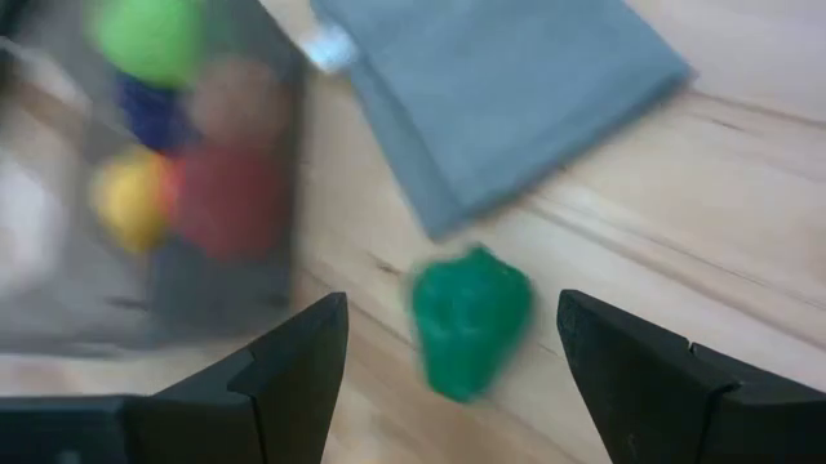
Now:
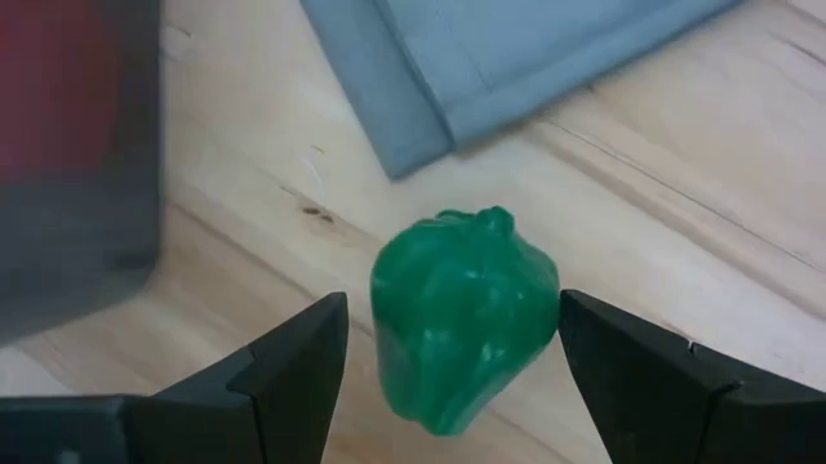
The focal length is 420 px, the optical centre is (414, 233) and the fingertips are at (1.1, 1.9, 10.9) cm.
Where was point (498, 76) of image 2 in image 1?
[491, 166]
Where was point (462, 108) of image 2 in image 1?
[469, 189]
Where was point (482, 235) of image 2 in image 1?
[467, 264]
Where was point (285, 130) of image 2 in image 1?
[370, 219]
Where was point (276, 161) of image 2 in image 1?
[364, 238]
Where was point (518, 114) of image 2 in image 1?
[507, 189]
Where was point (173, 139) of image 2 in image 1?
[308, 231]
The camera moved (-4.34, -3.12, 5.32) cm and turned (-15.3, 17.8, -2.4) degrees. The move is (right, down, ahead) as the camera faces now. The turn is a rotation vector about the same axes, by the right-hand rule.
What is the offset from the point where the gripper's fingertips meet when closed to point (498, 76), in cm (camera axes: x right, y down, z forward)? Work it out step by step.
Match in image 1: (491, 166)
Lens distortion: small
Corrected for the turn = (491, 166) rotated by (15.3, -17.8, 2.4) degrees = (365, 44)
Shift in x = 365 - 498 = -133 px
Pixels from centre = 365 - 414 = -49 px
Depth = (focal length * move right - pixels from centre * move ahead) / shift = (420 * (-4.34) - (-49) * 5.32) / (-133) = (-1822.8 - (-260.68)) / (-133) = -1562.12 / (-133) = 11.7 cm
Right of the camera = (x - centre x) * depth / focal length = (498 - 414) * 11.7 / 420 = 2.3 cm
Down from the camera = (y - centre y) * depth / focal length = (76 - 233) * 11.7 / 420 = -4.4 cm
From the fingertips = (right, down, depth) - fingertips = (2.3, -4.4, 11.7) - (1.1, 1.9, 10.9) = (1.2, -6.3, 0.8) cm
If I closed now, would that point be between the fingertips? no
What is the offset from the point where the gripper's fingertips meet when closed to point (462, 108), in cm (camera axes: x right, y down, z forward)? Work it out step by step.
Match in image 1: (469, 189)
Lens distortion: small
Corrected for the turn = (469, 189) rotated by (15.3, -17.8, 2.4) degrees = (340, 67)
Shift in x = 340 - 462 = -122 px
Pixels from centre = 340 - 414 = -74 px
Depth = (focal length * move right - pixels from centre * move ahead) / shift = (420 * (-4.34) - (-74) * 5.32) / (-122) = (-1822.8 - (-393.68)) / (-122) = -1429.12 / (-122) = 11.7 cm
Right of the camera = (x - centre x) * depth / focal length = (462 - 414) * 11.7 / 420 = 1.3 cm
Down from the camera = (y - centre y) * depth / focal length = (108 - 233) * 11.7 / 420 = -3.5 cm
From the fingertips = (right, down, depth) - fingertips = (1.3, -3.5, 11.7) - (1.1, 1.9, 10.9) = (0.2, -5.4, 0.8) cm
If I closed now, would that point be between the fingertips? no
